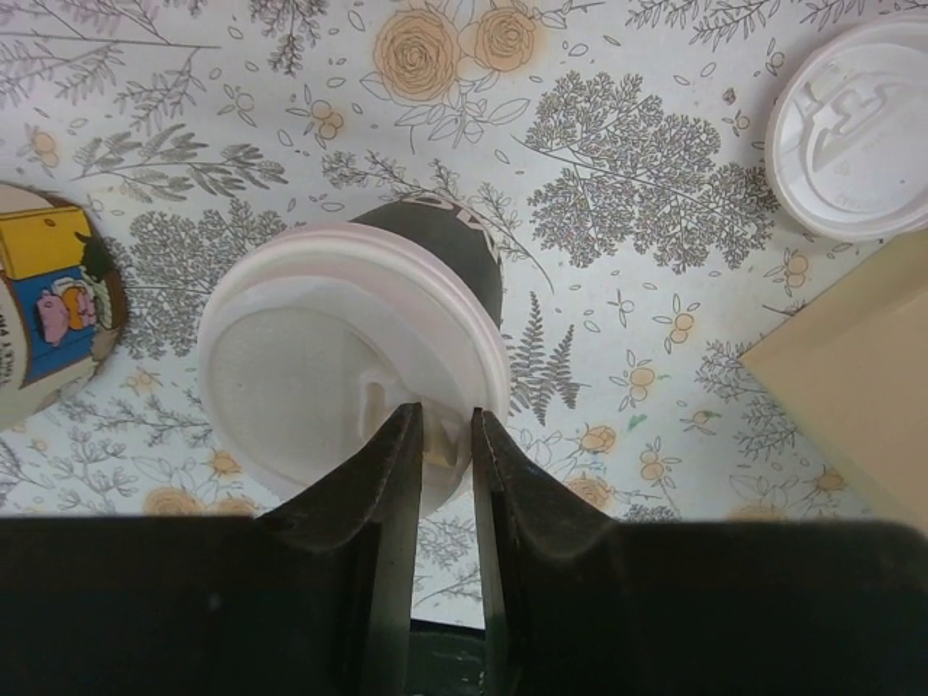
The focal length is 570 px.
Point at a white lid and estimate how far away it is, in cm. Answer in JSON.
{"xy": [848, 122], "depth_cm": 25.1}
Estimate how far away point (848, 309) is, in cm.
26.1
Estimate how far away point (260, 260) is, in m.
0.141
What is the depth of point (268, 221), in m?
0.289
